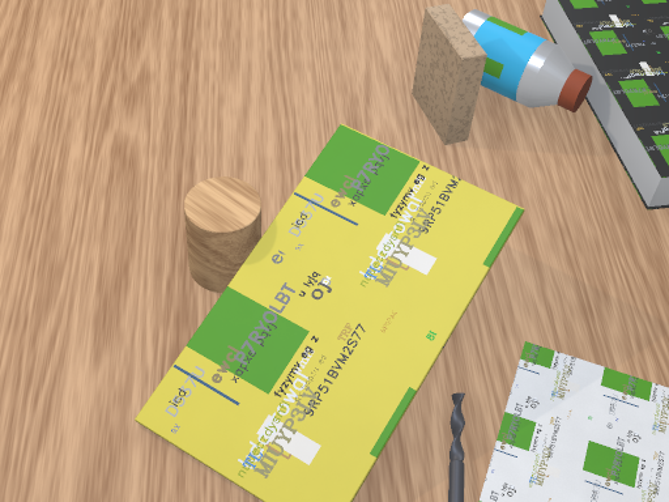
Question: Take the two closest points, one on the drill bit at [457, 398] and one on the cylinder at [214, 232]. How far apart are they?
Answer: 146 millimeters

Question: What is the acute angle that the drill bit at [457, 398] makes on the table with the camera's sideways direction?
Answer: 84°

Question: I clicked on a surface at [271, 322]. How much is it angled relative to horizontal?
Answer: 18°

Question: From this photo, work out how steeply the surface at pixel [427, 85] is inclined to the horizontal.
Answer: 90°

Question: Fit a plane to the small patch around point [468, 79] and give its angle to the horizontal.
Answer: 90°

